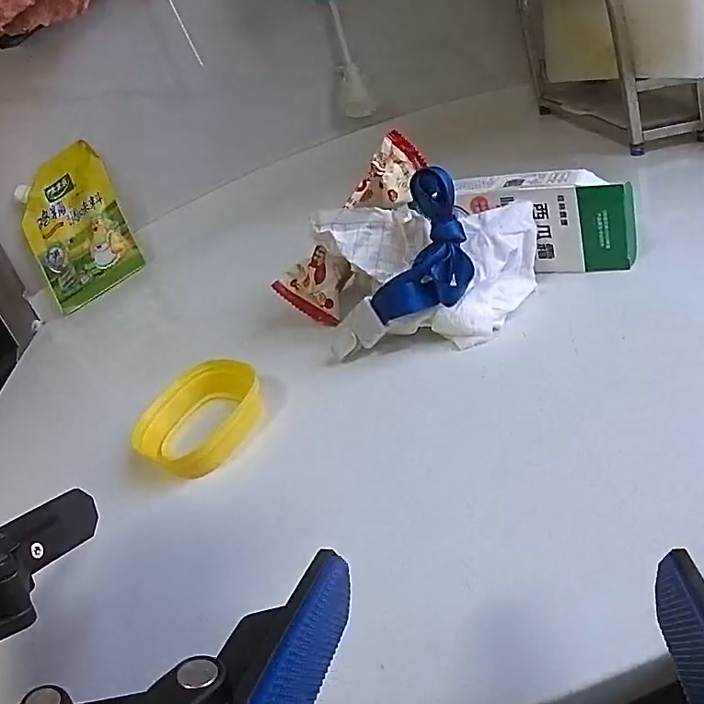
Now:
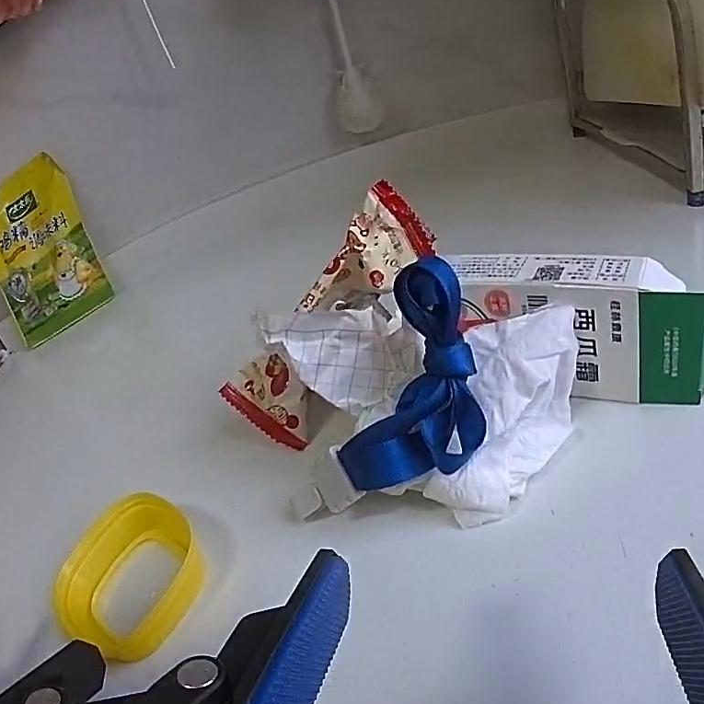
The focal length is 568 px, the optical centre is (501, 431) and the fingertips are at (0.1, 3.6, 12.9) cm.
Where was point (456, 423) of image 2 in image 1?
[454, 271]
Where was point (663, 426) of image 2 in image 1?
[605, 287]
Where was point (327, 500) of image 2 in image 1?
[361, 338]
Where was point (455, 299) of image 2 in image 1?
[451, 193]
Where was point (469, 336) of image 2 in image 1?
[460, 220]
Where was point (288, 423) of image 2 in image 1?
[325, 305]
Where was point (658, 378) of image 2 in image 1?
[596, 250]
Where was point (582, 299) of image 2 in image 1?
[538, 196]
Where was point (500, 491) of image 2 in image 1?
[486, 320]
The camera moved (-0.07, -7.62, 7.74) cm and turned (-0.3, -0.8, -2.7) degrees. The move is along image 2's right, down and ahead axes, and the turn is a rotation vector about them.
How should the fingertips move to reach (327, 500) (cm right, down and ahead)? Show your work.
In image 1: (361, 338)
Lens distortion: small
Corrected for the turn = (361, 338) rotated by (0.3, 0.8, 2.7) degrees = (374, 329)
Parallax in y = 329 - 500 = -171 px
Pixels from centre = 329 - 431 = -102 px
Depth = (focal length · move down - pixels from centre · move ahead) / parallax = (568 · (-7.62) - (-102) · 7.74) / (-171) = (-4328.16 - (-789.48)) / (-171) = -3538.68 / (-171) = 20.7 cm
Right of the camera ≈ -6.6 cm
Down from the camera ≈ 2.6 cm
From the fingertips = (right, down, depth) - fingertips = (-6.6, 2.6, 20.7) - (0.1, 3.6, 12.9) = (-6.7, -1.0, 7.8) cm
Between the fingers? no
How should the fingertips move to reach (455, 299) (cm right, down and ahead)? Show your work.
In image 1: (451, 193)
Lens distortion: too large to triangulate
Estimated depth ≈ 17.8 cm
Right of the camera = (x - centre x) · depth / focal length = (455 - 501) · 17.8 / 568 = -1.4 cm
Down from the camera = (y - centre y) · depth / focal length = (299 - 431) · 17.8 / 568 = -4.1 cm
From the fingertips = (right, down, depth) - fingertips = (-1.4, -4.1, 17.8) - (0.1, 3.6, 12.9) = (-1.5, -7.7, 4.9) cm
Between the fingers? no
